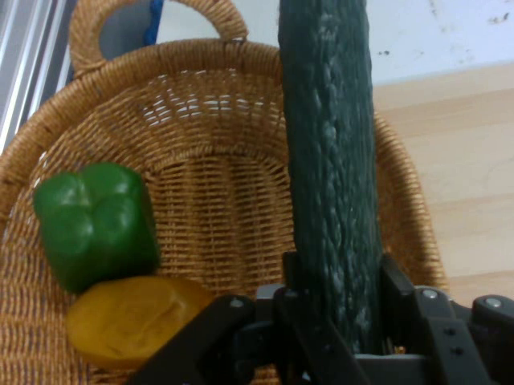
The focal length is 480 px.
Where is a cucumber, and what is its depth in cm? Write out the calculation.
Position in the image: (331, 176)
Edges: (291, 179), (375, 172)
Size in the image = √((375 − 291)² + (179 − 172)²) = 84 px
Real size ≈ 2.8 cm
Depth = focal length × real size / size in the image = 480 × 2.8 / 84 = 16.0 cm
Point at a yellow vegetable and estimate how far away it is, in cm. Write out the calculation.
Position in the image: (132, 319)
Edges: (82, 356), (169, 277)
Size in the image = √((169 − 82)² + (356 − 277)²) = 118 px
Real size ≈ 6.3 cm
Depth = focal length × real size / size in the image = 480 × 6.3 / 118 = 25.6 cm
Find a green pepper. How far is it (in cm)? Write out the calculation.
Position in the image: (95, 223)
Edges: (82, 169), (112, 279)
Size in the image = √((112 − 82)² + (279 − 169)²) = 114 px
Real size ≈ 6.6 cm
Depth = focal length × real size / size in the image = 480 × 6.6 / 114 = 27.8 cm
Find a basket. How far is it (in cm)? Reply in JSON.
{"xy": [201, 89], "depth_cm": 32.3}
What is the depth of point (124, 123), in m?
0.332
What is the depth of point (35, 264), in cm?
32.0
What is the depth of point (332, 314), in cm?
14.5
